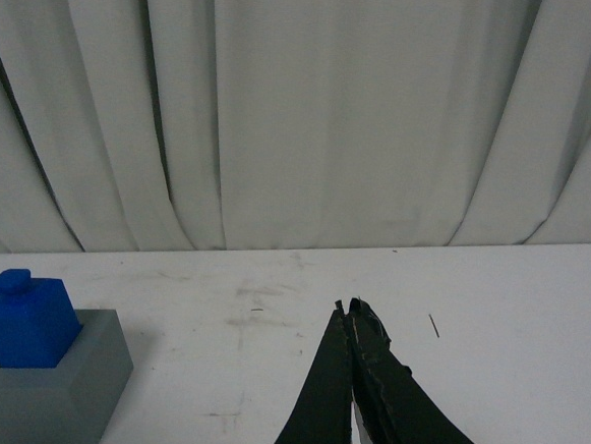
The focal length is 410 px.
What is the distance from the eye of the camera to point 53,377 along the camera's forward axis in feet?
1.016

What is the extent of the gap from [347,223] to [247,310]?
0.192m

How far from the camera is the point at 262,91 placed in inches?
18.14

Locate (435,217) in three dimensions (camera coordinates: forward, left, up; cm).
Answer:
(58.2, -20.2, 0.7)

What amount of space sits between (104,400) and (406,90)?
0.448 m

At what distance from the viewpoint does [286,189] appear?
1.778 ft

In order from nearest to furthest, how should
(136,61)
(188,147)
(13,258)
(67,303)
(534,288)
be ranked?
1. (67,303)
2. (136,61)
3. (188,147)
4. (534,288)
5. (13,258)

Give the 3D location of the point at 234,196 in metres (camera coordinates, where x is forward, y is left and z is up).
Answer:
(0.542, 0.081, 0.035)

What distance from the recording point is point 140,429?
35.7 centimetres

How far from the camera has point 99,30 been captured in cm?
40.4

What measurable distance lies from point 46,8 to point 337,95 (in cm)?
31.5

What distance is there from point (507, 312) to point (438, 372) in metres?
0.145

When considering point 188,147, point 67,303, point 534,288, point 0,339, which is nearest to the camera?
point 0,339

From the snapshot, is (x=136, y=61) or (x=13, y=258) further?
(x=13, y=258)

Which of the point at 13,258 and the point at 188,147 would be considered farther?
the point at 13,258

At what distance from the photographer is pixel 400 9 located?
0.424 m

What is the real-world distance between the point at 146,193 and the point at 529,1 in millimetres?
502

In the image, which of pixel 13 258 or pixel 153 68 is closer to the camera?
pixel 153 68

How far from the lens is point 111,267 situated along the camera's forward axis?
57.4cm

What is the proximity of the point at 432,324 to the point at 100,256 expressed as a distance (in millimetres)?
475

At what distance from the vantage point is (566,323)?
0.479 meters

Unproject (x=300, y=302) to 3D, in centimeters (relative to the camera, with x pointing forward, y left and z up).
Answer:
(50.9, -0.6, -10.2)

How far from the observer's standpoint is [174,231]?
1.895ft
